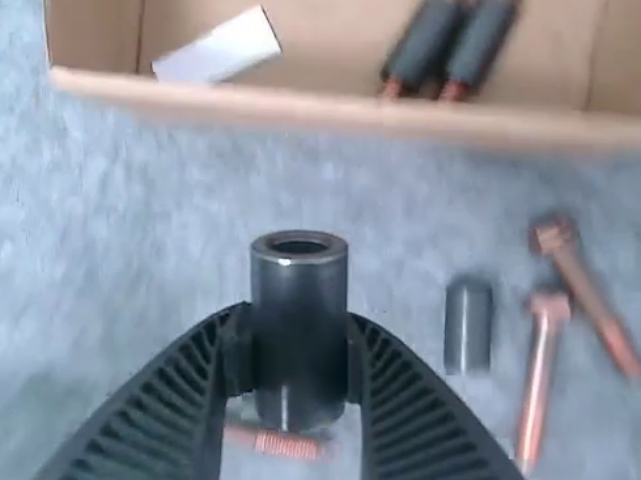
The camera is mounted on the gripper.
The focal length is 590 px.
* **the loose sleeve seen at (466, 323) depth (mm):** 228
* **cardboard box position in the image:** (335, 111)
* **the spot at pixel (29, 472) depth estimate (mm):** 260
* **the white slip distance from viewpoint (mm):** 238
